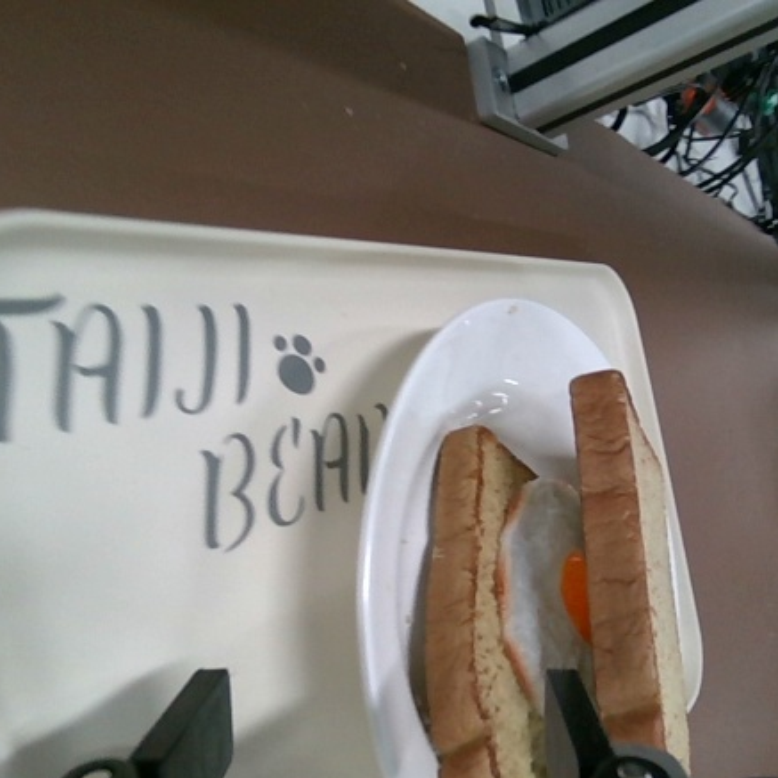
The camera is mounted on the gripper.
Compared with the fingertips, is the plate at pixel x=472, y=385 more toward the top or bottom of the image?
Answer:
Top.
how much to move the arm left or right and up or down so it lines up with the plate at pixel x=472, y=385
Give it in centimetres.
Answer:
Right 2.6 centimeters; up 7.2 centimeters.
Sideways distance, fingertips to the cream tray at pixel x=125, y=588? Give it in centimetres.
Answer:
Left 6.2 centimeters.
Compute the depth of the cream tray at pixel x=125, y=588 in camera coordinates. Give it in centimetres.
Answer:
16.3 centimeters.
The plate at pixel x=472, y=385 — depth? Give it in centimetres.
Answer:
25.9 centimeters.
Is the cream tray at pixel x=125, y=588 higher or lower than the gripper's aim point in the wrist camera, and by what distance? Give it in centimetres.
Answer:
Up 2.6 centimeters.
